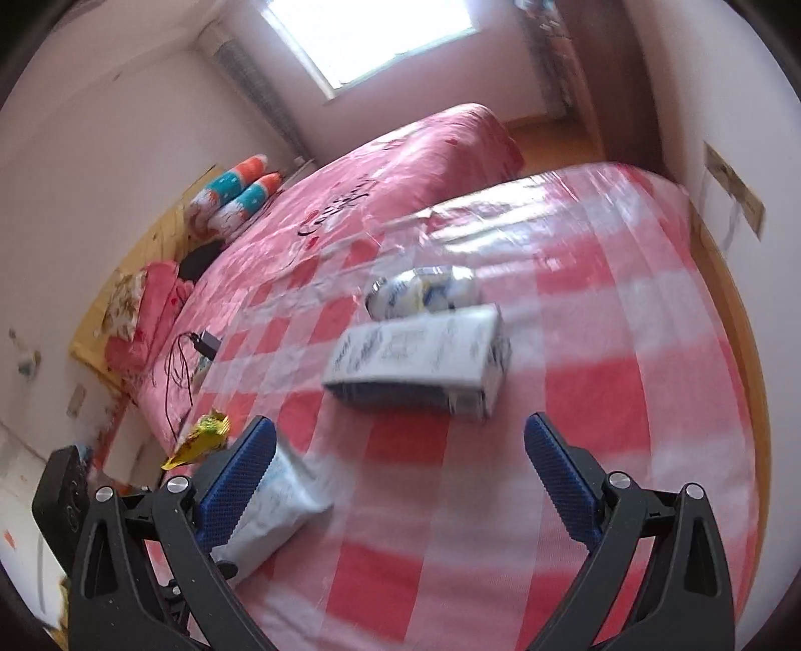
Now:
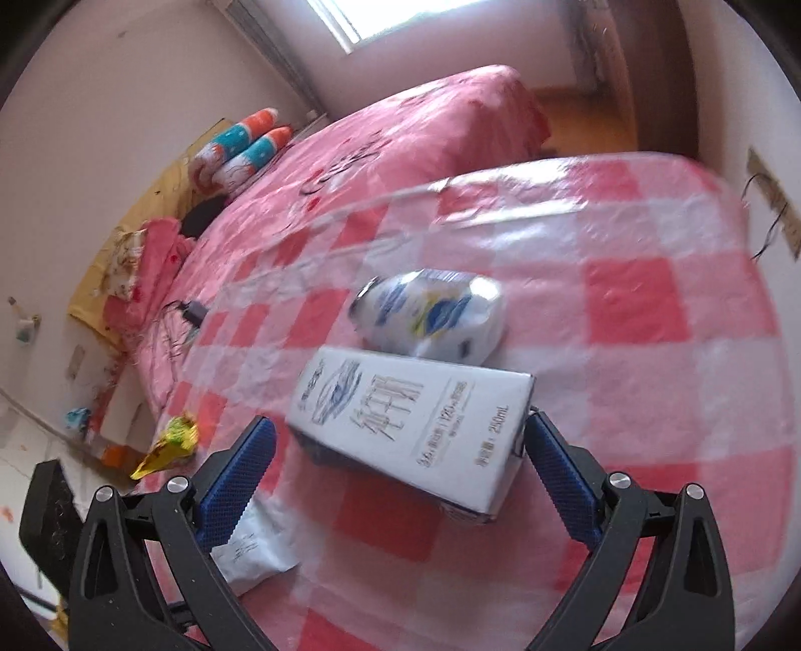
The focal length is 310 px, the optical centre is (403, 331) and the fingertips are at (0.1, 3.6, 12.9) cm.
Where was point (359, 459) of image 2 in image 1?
[388, 380]
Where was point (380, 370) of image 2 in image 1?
[395, 328]
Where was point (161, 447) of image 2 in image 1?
[194, 439]
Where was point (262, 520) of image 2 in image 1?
[298, 472]
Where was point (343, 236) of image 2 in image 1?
[350, 259]
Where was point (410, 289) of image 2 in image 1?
[409, 282]
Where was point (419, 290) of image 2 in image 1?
[416, 281]
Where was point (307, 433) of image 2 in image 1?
[344, 381]
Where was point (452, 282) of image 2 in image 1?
[439, 273]
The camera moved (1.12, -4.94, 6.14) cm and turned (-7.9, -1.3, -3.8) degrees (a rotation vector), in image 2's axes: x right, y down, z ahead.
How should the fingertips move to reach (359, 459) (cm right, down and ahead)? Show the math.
Same point in image 1: (388, 380)
Lens distortion: too large to triangulate
Estimated depth ≈ 11.9 cm
Right of the camera ≈ -1.8 cm
Down from the camera ≈ 5.3 cm
From the fingertips = (right, down, depth) − fingertips = (-1.8, 5.3, 11.9) − (0.1, 3.6, 12.9) = (-1.9, 1.7, -1.0) cm
Is that point where the fingertips would close? maybe
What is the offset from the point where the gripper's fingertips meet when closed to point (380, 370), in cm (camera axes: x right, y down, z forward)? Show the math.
Same point in image 1: (395, 328)
Lens distortion: small
With the camera's turn undone = (395, 328) rotated by (7.9, 1.3, 3.8) degrees = (404, 285)
Shift in y = 285 − 370 = -85 px
Pixels from centre = 285 − 331 = -46 px
Depth = (focal length × move down − pixels from centre × move ahead) / shift = (310 × (-4.94) − (-46) × 6.14) / (-85) = (-1531.4 − (-282.44)) / (-85) = -1248.96 / (-85) = 14.7 cm
Right of the camera = (x − centre x) × depth / focal length = (380 − 403) × 14.7 / 310 = -1.1 cm
Down from the camera = (y − centre y) × depth / focal length = (370 − 331) × 14.7 / 310 = 1.8 cm
From the fingertips = (right, down, depth) − fingertips = (-1.1, 1.8, 14.7) − (0.1, 3.6, 12.9) = (-1.2, -1.8, 1.8) cm
Is that point where the fingertips would close? no
